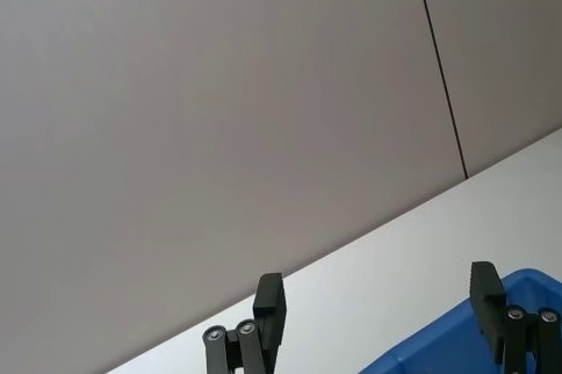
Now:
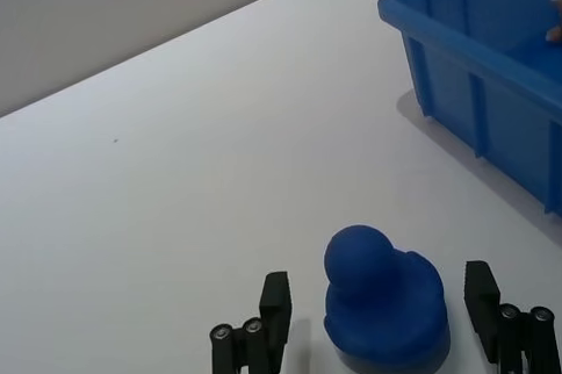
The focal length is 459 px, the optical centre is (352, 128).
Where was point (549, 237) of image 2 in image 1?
out of view
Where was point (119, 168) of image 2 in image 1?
out of view
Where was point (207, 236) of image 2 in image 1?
out of view
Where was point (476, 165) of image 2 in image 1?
out of view
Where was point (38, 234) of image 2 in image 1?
out of view
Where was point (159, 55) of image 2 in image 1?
[162, 363]
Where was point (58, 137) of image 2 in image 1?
out of view
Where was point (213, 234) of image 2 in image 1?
out of view
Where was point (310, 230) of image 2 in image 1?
out of view
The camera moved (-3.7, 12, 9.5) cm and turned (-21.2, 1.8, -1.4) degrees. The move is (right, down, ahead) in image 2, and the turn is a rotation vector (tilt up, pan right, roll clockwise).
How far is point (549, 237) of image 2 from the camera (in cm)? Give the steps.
Same point in image 1: out of view, so can't triangulate
Depth by eye ~ 18.4 cm
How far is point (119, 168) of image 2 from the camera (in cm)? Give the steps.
Same point in image 1: out of view, so can't triangulate
Depth by eye ~ 29.3 cm
